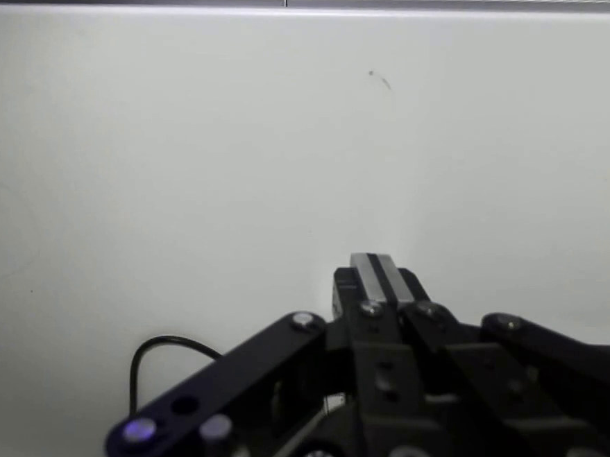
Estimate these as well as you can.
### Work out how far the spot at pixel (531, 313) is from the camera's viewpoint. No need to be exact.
44 centimeters.

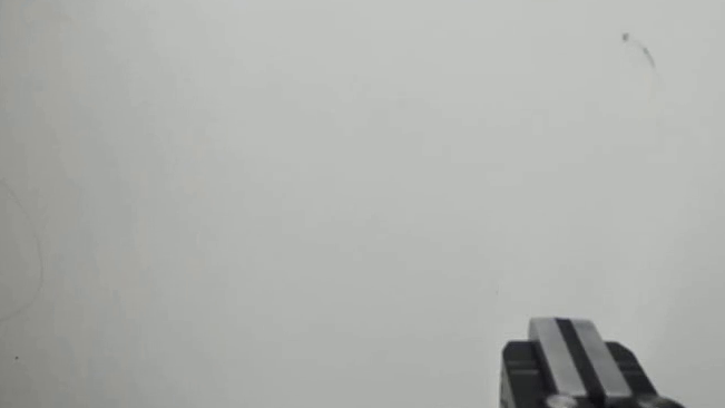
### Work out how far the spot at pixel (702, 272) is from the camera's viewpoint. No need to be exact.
36 centimeters.

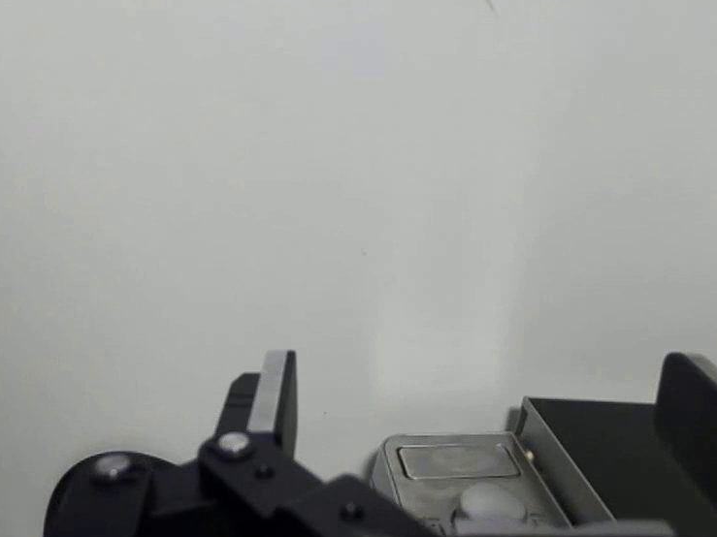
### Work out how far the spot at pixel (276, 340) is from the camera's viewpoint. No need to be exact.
35 centimeters.

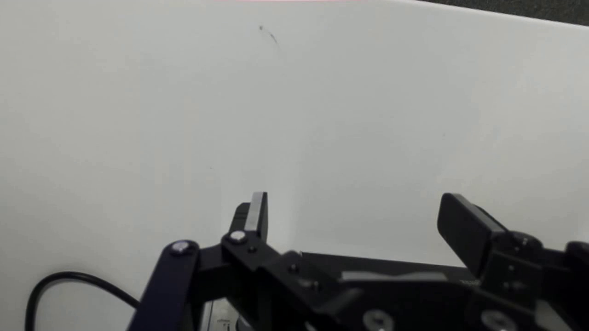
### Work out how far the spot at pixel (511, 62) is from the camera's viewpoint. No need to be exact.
30 centimeters.

